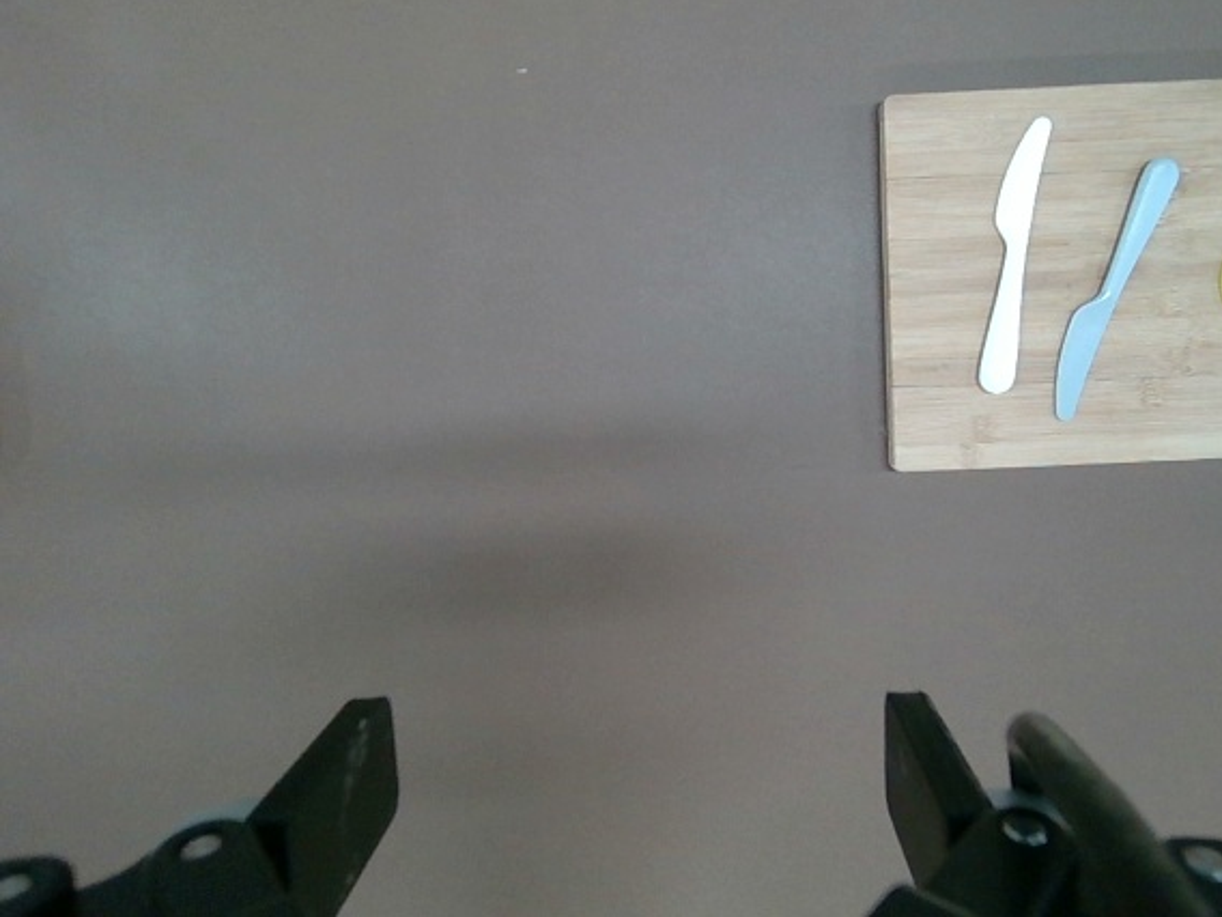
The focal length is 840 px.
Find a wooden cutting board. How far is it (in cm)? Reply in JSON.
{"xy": [1188, 379], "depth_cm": 52.9}
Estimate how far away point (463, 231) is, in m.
0.542
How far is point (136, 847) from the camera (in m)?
0.584
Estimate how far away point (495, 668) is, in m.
0.568
